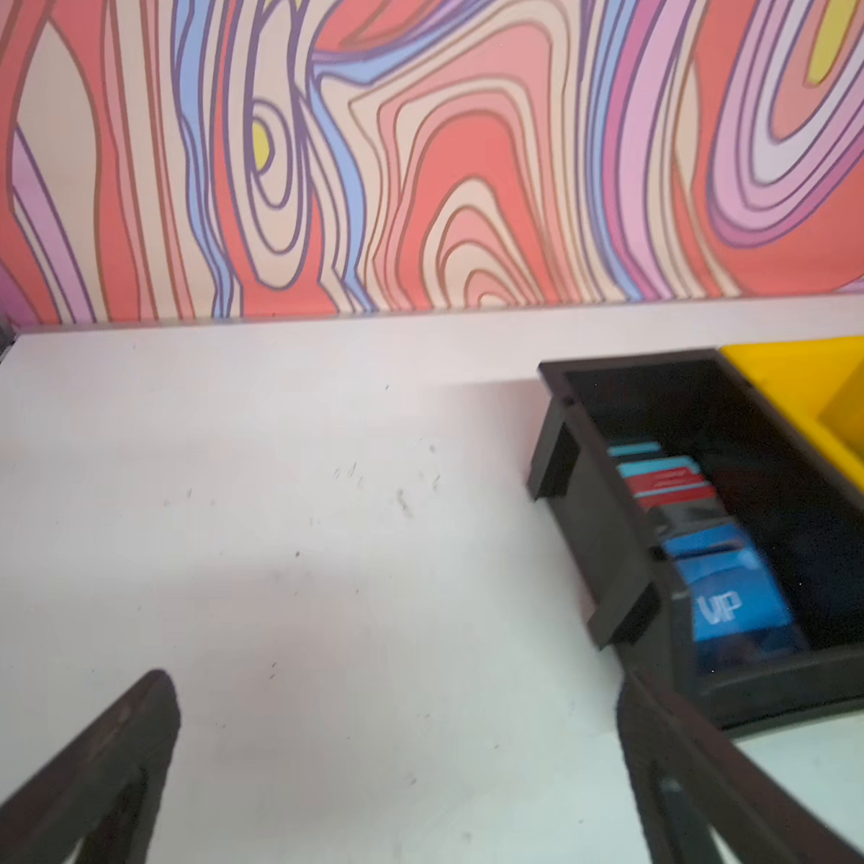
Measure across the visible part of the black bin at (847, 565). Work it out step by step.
Real size ~ 13.8 cm
Opposite edges: (614, 645), (811, 446)
Size in pixels = sqrt((811 - 614)**2 + (645 - 446)**2) = 280 px
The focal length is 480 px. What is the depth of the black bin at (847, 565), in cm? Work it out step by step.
Depth = focal length * real size / size in pixels = 480 * 13.8 / 280 = 23.7 cm
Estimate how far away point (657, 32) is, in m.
0.386
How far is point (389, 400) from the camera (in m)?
0.380
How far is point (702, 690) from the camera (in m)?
0.195
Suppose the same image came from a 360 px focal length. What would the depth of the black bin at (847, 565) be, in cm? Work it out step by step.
Depth = focal length * real size / size in pixels = 360 * 13.8 / 280 = 17.7 cm
